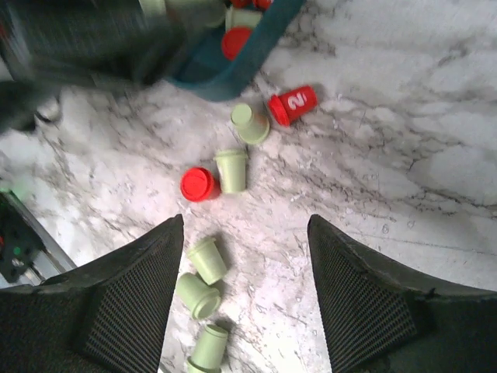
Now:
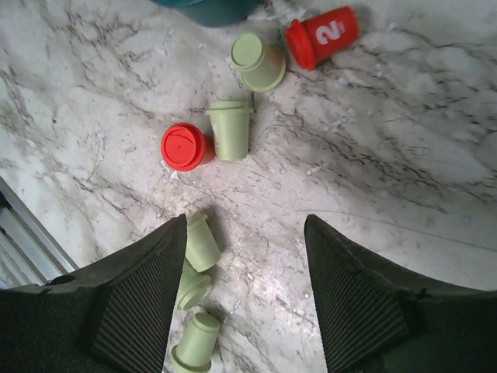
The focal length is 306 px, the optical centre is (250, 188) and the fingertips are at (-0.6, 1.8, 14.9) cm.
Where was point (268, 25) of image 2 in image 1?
[255, 99]
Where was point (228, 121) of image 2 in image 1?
[229, 163]
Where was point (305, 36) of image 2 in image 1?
[280, 103]
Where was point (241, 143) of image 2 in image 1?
[240, 179]
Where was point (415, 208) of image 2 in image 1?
[373, 219]
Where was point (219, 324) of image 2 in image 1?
[227, 333]
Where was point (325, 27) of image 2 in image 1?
[294, 97]
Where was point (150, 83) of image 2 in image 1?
[169, 143]
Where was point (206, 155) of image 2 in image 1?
[213, 192]
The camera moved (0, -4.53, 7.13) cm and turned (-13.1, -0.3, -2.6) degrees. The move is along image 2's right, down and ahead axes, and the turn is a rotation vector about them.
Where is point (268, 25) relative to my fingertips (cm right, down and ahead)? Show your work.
Same point in image 1: (255, 99)
Lens distortion: small
Corrected for the turn = (255, 99) rotated by (13.1, 0.3, 2.6) degrees = (263, 17)
Parallax in y = 17 - 25 = -8 px, too small to triangulate
Estimated depth ≈ 24.2 cm
Right of the camera = (x - centre x) * depth / focal length = (268 - 250) * 24.2 / 306 = 1.4 cm
Down from the camera = (y - centre y) * depth / focal length = (25 - 188) * 24.2 / 306 = -12.9 cm
From the fingertips = (right, down, depth) - fingertips = (1.4, -12.9, 24.2) - (-0.6, 1.8, 14.9) = (2.0, -14.7, 9.3) cm
Between the fingers? no
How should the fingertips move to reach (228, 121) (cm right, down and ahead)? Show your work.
Same point in image 1: (229, 163)
Lens distortion: small
Corrected for the turn = (229, 163) rotated by (13.1, 0.3, 2.6) degrees = (233, 89)
Parallax in y = 89 - 121 = -32 px
Pixels from centre = 89 - 188 = -99 px
Depth = (focal length * move down - pixels from centre * move ahead) / parallax = (306 * (-4.53) - (-99) * 7.13) / (-32) = (-1386.18 - (-705.87)) / (-32) = -680.31 / (-32) = 21.3 cm
Right of the camera = (x - centre x) * depth / focal length = (228 - 250) * 21.3 / 306 = -1.5 cm
Down from the camera = (y - centre y) * depth / focal length = (121 - 188) * 21.3 / 306 = -4.7 cm
From the fingertips = (right, down, depth) - fingertips = (-1.5, -4.7, 21.3) - (-0.6, 1.8, 14.9) = (-0.9, -6.5, 6.4) cm
Between the fingers? no
